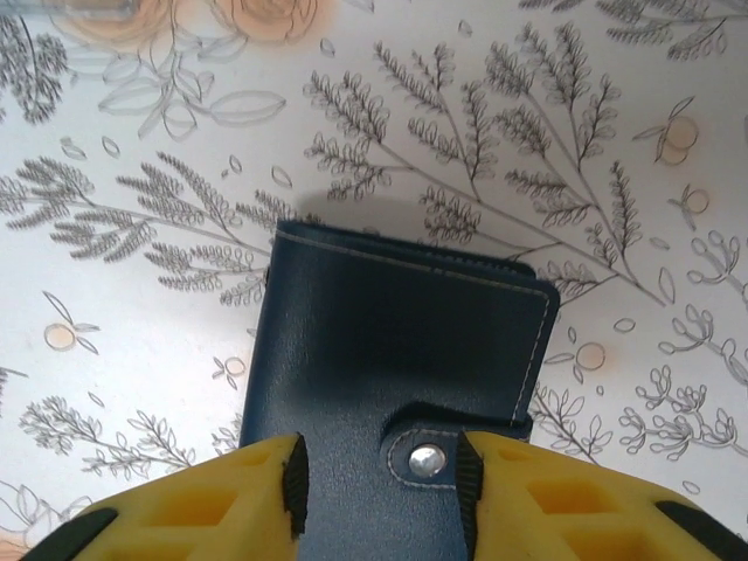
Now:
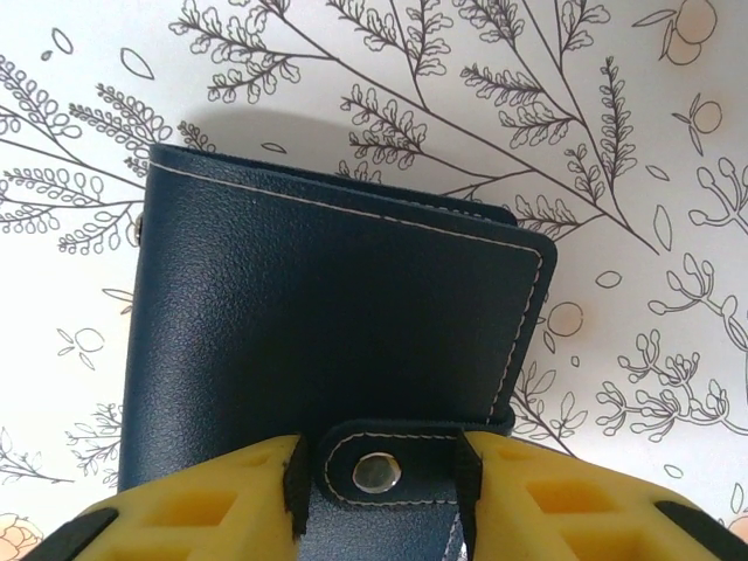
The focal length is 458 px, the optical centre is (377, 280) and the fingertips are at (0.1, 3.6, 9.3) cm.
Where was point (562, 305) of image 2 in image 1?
[588, 345]
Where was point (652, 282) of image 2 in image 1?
[661, 327]
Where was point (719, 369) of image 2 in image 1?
[724, 400]
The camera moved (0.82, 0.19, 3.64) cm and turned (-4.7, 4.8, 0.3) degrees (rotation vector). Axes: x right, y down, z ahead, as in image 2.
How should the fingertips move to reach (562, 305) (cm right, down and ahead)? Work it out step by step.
Match in image 1: (588, 345)
Lens distortion: small
With the camera's turn undone = (588, 345) rotated by (4.7, -4.8, -0.3) degrees = (542, 305)
Shift in x = 542 - 562 = -20 px
Pixels from centre = 542 - 377 = 165 px
Depth = (focal length * move right - pixels from centre * move ahead) / shift = (458 * 0.82 - 165 * 3.64) / (-20) = (375.56 - 600.6) / (-20) = -225.04 / (-20) = 11.3 cm
Right of the camera = (x - centre x) * depth / focal length = (562 - 377) * 11.3 / 458 = 4.6 cm
Down from the camera = (y - centre y) * depth / focal length = (305 - 280) * 11.3 / 458 = 0.6 cm
From the fingertips = (right, down, depth) - fingertips = (4.6, 0.6, 11.3) - (0.1, 3.6, 9.3) = (4.5, -3.0, 2.0) cm
Between the fingers? no
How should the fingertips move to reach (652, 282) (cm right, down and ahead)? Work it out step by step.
Match in image 1: (661, 327)
Lens distortion: small
With the camera's turn undone = (661, 327) rotated by (4.7, -4.8, -0.3) degrees = (609, 287)
Shift in x = 609 - 652 = -43 px
Pixels from centre = 609 - 377 = 232 px
Depth = (focal length * move right - pixels from centre * move ahead) / shift = (458 * 0.82 - 232 * 3.64) / (-43) = (375.56 - 844.48) / (-43) = -468.92 / (-43) = 10.9 cm
Right of the camera = (x - centre x) * depth / focal length = (652 - 377) * 10.9 / 458 = 6.5 cm
Down from the camera = (y - centre y) * depth / focal length = (282 - 280) * 10.9 / 458 = 0.0 cm
From the fingertips = (right, down, depth) - fingertips = (6.5, 0.0, 10.9) - (0.1, 3.6, 9.3) = (6.4, -3.6, 1.6) cm
Between the fingers? no
